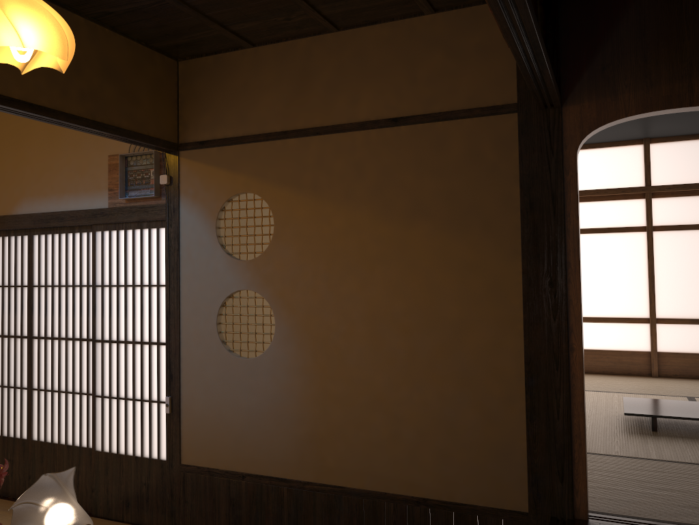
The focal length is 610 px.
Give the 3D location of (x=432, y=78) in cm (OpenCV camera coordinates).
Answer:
(45, -90, 327)

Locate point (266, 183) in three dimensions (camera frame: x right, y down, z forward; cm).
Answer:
(-50, -37, 366)

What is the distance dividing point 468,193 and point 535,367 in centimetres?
94

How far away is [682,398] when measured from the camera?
547 centimetres

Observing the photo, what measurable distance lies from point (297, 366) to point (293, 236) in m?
0.77

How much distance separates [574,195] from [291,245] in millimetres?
1593

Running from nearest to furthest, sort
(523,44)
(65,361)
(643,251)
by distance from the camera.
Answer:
(523,44) < (65,361) < (643,251)

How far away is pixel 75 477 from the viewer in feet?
14.0

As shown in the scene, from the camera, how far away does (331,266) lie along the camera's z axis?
3475mm

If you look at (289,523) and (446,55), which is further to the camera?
(289,523)

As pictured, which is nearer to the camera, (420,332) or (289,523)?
(420,332)

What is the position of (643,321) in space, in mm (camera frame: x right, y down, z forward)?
(3213, 837, 6616)

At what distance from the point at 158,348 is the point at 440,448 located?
1945 millimetres

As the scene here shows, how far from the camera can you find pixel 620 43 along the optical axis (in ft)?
9.51

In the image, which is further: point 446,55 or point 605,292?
point 605,292

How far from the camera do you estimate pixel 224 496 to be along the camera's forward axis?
3710 millimetres

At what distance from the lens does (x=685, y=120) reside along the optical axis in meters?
5.84

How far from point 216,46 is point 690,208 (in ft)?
30.5

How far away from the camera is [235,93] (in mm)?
3774

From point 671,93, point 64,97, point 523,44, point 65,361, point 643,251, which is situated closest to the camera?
point 523,44

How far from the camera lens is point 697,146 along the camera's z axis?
10.3 meters

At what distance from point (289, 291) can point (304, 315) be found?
0.17 m

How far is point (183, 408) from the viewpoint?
3.86 meters
